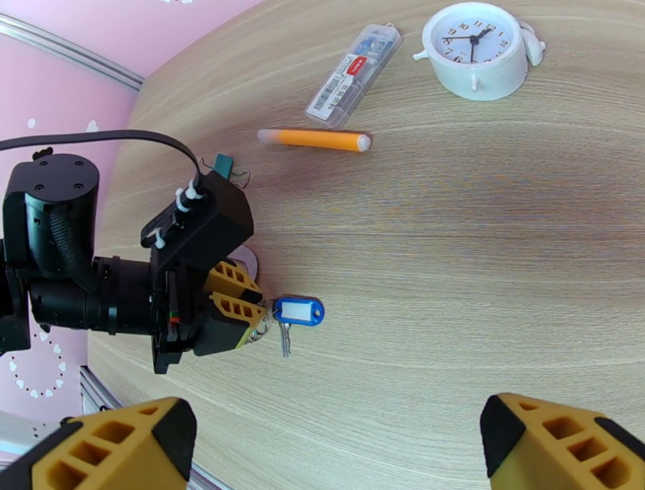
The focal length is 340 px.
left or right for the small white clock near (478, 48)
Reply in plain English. The small white clock near (478, 48) is positioned to the gripper's right.
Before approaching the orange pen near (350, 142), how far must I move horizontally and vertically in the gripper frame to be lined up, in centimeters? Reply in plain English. To line the gripper up with the orange pen near (350, 142) in its own frame, it should move 1.2 cm right and 4.2 cm up.
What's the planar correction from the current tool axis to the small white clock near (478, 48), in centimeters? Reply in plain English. The alignment correction needed for the small white clock near (478, 48) in the gripper frame is 11.2 cm right and 13.3 cm up.
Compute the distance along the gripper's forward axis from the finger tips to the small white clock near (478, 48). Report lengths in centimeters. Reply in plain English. To be level with the small white clock near (478, 48), the gripper must still advance 20.3 cm.
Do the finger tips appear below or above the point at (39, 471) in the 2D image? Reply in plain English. In the 2D image, the finger tips are above the point at (39, 471).
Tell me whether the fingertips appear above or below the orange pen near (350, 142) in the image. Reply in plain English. The fingertips appear below the orange pen near (350, 142) in the image.
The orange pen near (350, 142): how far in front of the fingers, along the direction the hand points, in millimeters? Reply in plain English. The orange pen near (350, 142) lies ahead of the gripper tips, along the gripper axis, by 230 mm.
